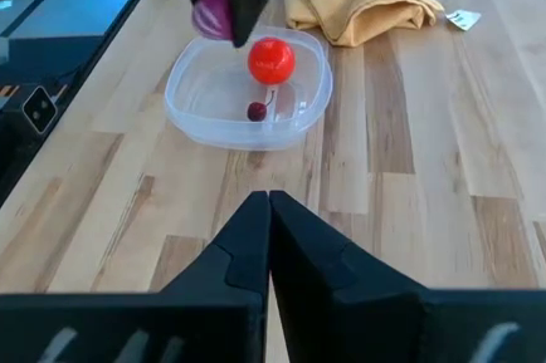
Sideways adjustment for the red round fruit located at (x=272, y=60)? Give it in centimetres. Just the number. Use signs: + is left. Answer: -3.4
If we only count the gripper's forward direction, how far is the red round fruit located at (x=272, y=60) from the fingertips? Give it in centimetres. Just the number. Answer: 36.4
